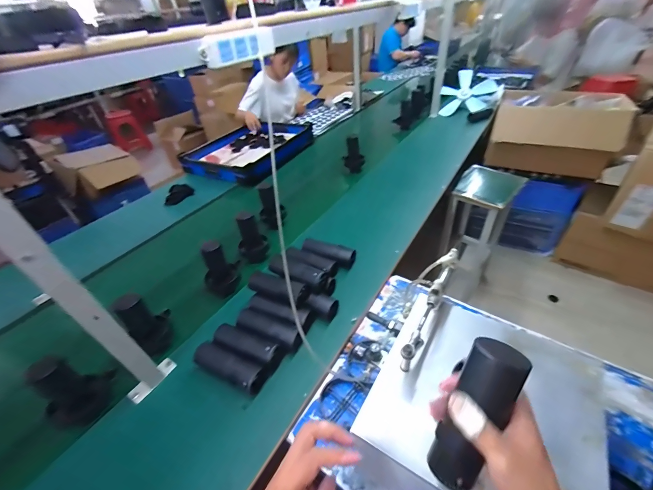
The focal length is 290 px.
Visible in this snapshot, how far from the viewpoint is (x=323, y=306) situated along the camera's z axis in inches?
28.79

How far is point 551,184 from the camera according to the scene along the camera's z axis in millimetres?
1689

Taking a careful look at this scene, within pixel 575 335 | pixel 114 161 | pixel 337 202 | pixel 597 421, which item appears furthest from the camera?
pixel 114 161

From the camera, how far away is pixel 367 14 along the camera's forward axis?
178.2cm

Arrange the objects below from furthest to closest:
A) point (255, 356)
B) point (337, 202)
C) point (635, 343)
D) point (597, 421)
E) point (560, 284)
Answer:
point (560, 284) > point (635, 343) > point (337, 202) > point (255, 356) > point (597, 421)

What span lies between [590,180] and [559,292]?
2.059 feet

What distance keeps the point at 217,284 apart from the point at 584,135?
1.848 meters

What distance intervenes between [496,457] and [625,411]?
531 millimetres

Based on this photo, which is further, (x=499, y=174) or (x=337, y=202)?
(x=499, y=174)

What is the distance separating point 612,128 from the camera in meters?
1.406

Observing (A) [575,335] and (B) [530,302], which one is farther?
(B) [530,302]

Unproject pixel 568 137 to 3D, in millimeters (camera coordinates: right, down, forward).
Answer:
(1243, -554, 1513)

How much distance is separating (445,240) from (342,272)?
32.30 inches

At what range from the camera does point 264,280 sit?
0.804m

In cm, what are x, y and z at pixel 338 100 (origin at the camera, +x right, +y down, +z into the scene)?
(9.1, -111.5, 227.3)

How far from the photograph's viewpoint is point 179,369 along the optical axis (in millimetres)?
677

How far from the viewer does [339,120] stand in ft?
6.711

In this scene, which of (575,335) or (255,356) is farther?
(575,335)

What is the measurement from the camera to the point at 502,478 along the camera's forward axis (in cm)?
26.7

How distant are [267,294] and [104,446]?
0.439 metres

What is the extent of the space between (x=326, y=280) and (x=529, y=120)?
153.4 centimetres

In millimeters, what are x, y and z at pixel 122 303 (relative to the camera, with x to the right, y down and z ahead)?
(-433, 124, 625)

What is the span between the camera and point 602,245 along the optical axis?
4.924 ft
